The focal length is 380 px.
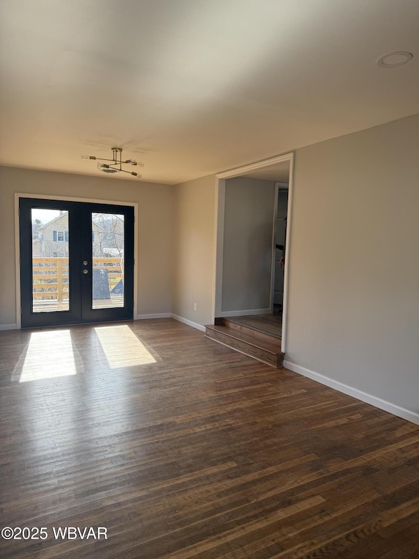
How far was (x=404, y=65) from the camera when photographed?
2.29 meters

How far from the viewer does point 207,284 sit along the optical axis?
621 centimetres

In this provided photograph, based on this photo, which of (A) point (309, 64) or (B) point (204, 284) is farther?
(B) point (204, 284)

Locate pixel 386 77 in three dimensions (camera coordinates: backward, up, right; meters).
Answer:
(-2.46, 1.32, 1.16)

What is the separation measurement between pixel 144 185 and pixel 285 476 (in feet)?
18.9

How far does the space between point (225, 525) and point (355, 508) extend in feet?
2.48

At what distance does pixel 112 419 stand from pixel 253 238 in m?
4.02

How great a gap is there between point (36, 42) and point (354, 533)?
3.19 meters

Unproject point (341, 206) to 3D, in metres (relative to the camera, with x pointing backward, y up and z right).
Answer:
(-3.83, 0.74, 1.35)

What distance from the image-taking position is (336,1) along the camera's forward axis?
1.72 m

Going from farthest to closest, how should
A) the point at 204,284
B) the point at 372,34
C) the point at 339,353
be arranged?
the point at 204,284 > the point at 339,353 > the point at 372,34

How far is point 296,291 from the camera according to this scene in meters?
4.41

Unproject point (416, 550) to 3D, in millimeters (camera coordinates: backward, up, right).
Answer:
(-1844, -1330, 1017)

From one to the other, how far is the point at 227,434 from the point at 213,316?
3180 millimetres

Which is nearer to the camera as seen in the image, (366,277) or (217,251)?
(366,277)

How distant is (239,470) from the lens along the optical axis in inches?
96.6

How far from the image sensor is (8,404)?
3.33m

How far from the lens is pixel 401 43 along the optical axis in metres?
2.05

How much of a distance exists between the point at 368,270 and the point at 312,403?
1.36 metres

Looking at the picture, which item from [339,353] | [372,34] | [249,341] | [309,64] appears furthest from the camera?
[249,341]

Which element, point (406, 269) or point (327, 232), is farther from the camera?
point (327, 232)

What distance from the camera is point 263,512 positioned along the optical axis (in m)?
2.07

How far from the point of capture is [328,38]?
204 cm
